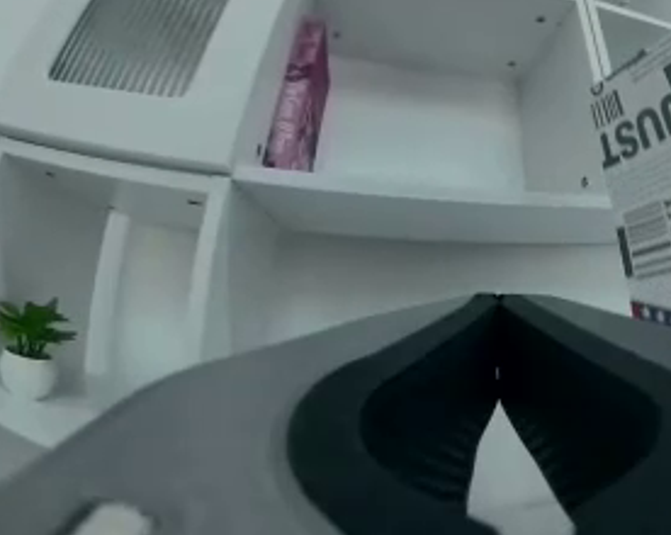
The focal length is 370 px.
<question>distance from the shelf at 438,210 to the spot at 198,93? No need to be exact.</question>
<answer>26 cm</answer>
